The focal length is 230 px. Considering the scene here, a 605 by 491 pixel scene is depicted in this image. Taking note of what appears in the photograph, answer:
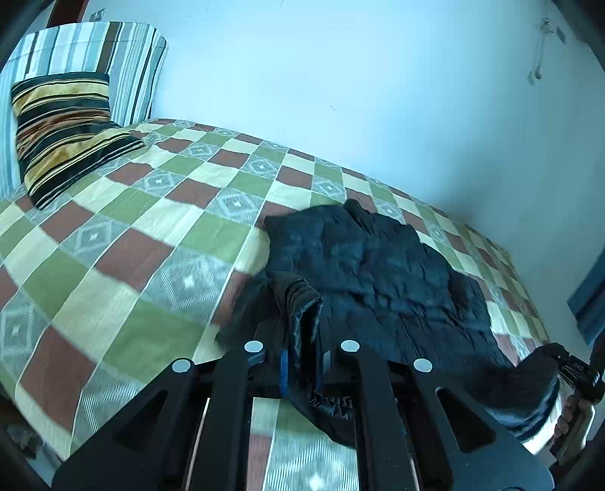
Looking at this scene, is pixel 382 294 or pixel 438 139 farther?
pixel 438 139

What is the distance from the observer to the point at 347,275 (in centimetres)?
36.2

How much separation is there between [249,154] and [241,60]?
0.419m

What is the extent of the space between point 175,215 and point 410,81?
854mm

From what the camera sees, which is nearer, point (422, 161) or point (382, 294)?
point (382, 294)

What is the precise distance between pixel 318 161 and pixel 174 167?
0.481 meters

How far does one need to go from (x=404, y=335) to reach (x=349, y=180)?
55.8 cm

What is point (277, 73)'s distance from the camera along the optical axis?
678mm

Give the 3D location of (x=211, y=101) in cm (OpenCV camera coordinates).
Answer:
(-36.5, -56.9, 75.2)

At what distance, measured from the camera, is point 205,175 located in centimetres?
51.1

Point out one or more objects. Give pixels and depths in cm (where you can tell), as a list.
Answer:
- striped pillow (64, 132)
- black jacket (377, 279): 35.8 cm
- checked bed (124, 241): 28.8 cm

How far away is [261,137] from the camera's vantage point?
823mm

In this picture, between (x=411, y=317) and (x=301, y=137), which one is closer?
(x=411, y=317)

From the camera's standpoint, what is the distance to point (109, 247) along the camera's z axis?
0.268 metres

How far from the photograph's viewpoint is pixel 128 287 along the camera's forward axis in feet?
0.783

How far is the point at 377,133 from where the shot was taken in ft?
2.497

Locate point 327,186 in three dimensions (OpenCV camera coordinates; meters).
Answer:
(0.071, -0.163, 0.648)

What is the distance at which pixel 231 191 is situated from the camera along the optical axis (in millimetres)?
488
